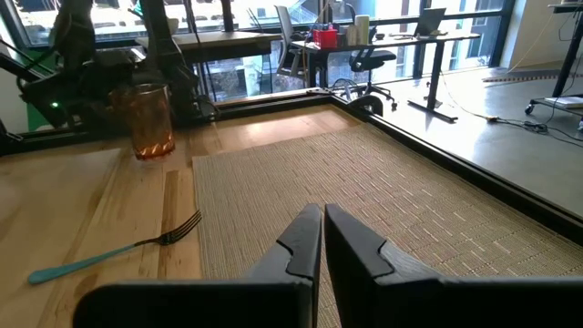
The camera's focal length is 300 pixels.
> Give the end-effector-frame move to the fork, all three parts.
26.5 cm to the left, 15.1 cm down, 14.0 cm forward
